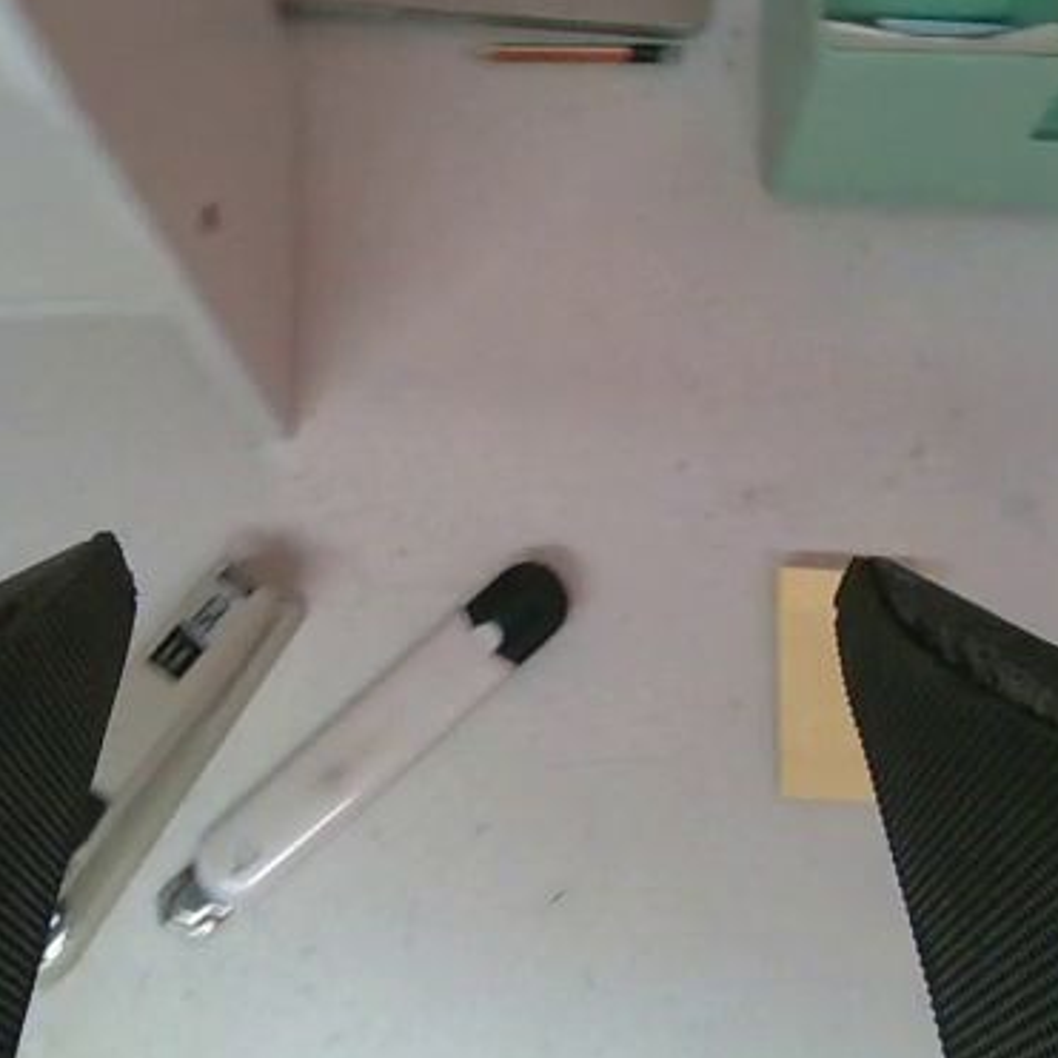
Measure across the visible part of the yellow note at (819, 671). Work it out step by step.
Real size ≈ 7.7 cm
Edge pixels: (813, 567), (828, 800)
Size in the image = √((828 − 813)² + (800 − 567)²) = 233 px
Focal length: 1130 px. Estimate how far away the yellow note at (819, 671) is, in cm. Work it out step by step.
Depth = focal length × real size / size in the image = 1130 × 7.7 / 233 = 37.3 cm
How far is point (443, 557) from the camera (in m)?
0.401
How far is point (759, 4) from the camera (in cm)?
47.1
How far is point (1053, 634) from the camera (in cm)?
38.3
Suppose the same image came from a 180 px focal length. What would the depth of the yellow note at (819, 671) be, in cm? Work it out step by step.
Depth = focal length × real size / size in the image = 180 × 7.7 / 233 = 5.9 cm
